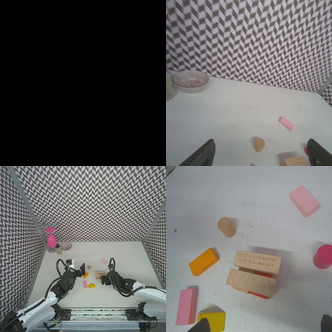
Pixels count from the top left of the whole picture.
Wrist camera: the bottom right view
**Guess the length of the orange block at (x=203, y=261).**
0.061 m

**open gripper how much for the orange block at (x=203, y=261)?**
0.031 m

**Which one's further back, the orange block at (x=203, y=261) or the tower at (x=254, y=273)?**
The orange block

